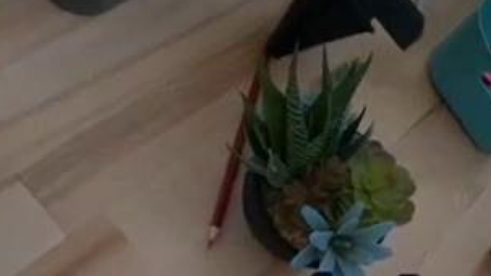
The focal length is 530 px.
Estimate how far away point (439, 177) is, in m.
0.47
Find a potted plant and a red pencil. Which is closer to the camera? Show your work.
Potted plant: pixel (328, 187), depth ≈ 28.3 cm
Red pencil: pixel (219, 211), depth ≈ 35.4 cm
Depths: 28.3 < 35.4
Closer: potted plant
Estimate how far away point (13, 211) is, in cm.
29.2
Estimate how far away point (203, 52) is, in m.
0.37
